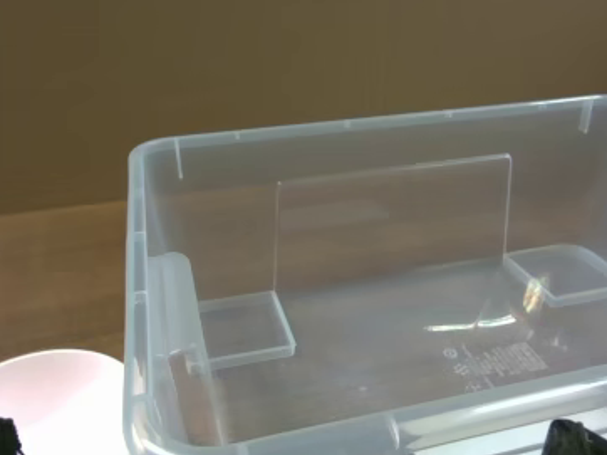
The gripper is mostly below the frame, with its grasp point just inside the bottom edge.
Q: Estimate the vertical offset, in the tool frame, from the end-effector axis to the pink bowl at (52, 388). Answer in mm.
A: down: 134
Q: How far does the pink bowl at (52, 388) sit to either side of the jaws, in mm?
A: left: 132
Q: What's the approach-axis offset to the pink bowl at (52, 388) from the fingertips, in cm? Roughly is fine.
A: 17
